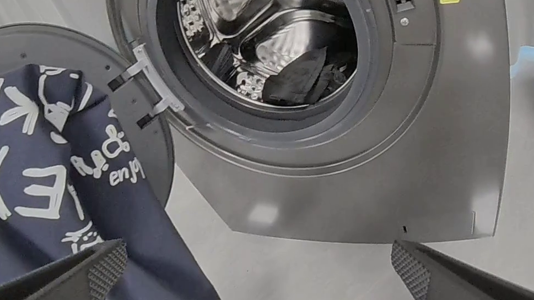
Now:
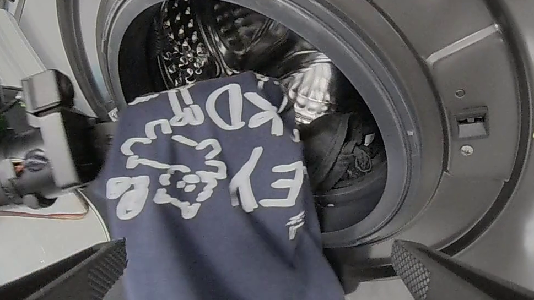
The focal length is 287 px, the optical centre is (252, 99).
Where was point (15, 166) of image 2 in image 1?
moved
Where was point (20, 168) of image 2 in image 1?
moved
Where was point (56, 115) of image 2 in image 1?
moved
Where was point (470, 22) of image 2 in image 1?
out of view
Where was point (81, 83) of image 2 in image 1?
[112, 23]
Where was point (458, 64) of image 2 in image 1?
out of view
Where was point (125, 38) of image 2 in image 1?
out of view
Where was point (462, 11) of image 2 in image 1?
out of view
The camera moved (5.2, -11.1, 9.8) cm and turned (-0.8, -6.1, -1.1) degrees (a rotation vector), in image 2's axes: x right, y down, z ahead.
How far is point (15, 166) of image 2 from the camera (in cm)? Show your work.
In image 1: it moved, so can't triangulate
Depth by eye ~ 18.5 cm
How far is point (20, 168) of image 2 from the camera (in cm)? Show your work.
In image 1: it moved, so can't triangulate
Depth by eye ~ 18.6 cm
